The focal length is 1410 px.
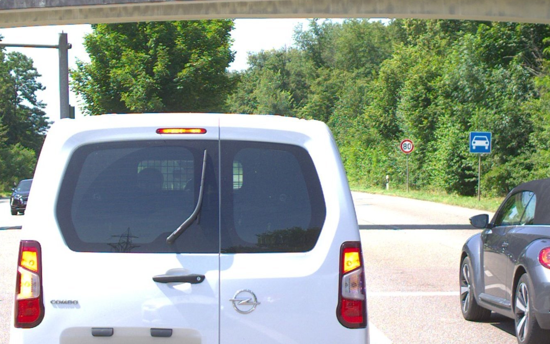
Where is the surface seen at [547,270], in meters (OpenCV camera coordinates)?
(2.24, 0.81, 11.69)

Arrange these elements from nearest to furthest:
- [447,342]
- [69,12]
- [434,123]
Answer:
[447,342], [69,12], [434,123]

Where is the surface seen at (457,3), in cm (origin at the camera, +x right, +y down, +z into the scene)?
(467, -430, 3642)

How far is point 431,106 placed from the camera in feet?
235

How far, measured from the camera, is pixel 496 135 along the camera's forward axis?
184 feet

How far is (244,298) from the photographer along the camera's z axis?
21.6ft

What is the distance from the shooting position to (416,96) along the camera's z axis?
72.7 metres

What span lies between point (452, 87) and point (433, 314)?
48134 millimetres

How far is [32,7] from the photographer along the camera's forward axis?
38512mm

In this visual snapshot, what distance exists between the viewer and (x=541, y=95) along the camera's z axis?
5731 cm

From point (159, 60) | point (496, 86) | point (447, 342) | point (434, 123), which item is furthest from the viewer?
point (434, 123)

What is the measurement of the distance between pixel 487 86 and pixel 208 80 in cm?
1486

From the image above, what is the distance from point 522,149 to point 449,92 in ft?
46.6

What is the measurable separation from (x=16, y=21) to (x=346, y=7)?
947 cm

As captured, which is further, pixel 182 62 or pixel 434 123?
pixel 434 123

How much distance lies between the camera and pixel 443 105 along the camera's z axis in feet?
230

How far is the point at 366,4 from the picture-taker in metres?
37.0

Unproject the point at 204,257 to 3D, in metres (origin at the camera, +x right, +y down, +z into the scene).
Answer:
(-0.33, 0.40, 6.63)

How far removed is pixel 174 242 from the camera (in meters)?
6.59

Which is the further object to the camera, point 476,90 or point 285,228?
point 476,90

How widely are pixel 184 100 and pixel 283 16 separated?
11.1 metres

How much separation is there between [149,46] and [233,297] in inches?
1695

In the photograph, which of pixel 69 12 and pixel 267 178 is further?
pixel 69 12
